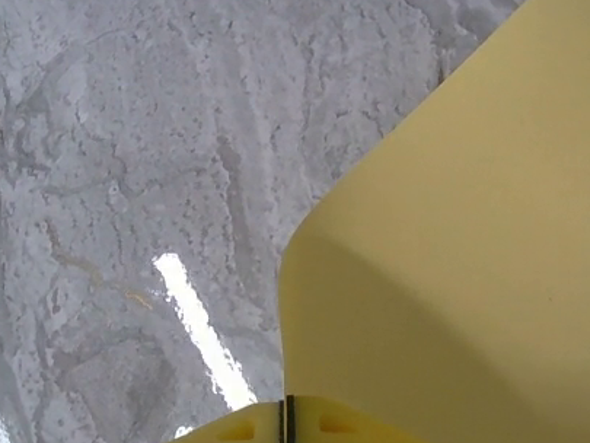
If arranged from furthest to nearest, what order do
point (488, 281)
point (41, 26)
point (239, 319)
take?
point (41, 26) > point (239, 319) > point (488, 281)

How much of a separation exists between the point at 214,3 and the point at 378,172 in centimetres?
7.3

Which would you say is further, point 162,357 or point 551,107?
point 162,357

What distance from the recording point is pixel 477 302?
0.12 metres

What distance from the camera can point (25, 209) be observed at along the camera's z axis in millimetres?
173

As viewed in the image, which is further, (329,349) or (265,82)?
(265,82)

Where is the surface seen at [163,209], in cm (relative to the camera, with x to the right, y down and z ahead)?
(-3.6, -0.3, 15.6)

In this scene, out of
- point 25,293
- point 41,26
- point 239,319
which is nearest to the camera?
point 239,319

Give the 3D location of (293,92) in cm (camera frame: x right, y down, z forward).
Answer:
(0.0, -3.4, 14.9)

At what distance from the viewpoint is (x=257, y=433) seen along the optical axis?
79 mm

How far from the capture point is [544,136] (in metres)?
0.12

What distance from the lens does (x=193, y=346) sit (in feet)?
0.47

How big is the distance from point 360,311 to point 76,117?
0.11 m

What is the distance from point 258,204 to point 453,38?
2.46 inches

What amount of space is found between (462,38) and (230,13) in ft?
0.21

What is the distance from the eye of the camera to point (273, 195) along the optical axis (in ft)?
0.48

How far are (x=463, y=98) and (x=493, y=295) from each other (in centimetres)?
4.5

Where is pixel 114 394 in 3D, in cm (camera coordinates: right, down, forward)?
(-4.8, 4.6, 15.0)

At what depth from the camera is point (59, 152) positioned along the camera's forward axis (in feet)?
0.57

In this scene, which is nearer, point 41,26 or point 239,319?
point 239,319

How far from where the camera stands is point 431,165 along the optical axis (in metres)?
0.13

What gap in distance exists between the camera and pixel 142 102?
0.543 ft

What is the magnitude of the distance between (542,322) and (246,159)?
8.0cm
